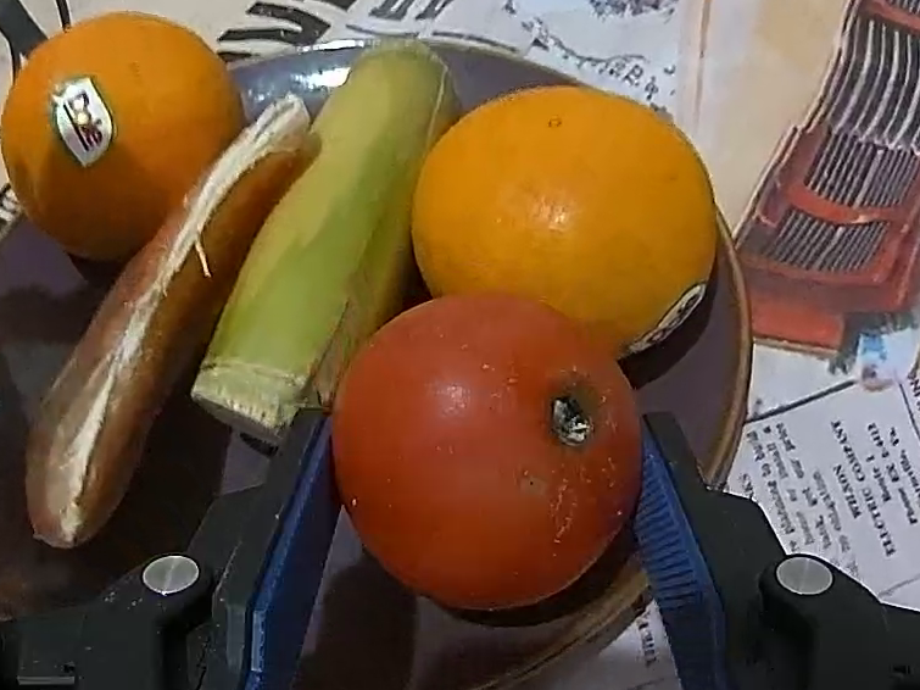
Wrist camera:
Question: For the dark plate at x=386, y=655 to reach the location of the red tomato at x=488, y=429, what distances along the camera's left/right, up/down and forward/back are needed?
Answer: right by 1.7 cm, up by 4.6 cm and back by 1.9 cm

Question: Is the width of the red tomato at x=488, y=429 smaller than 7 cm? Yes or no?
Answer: yes

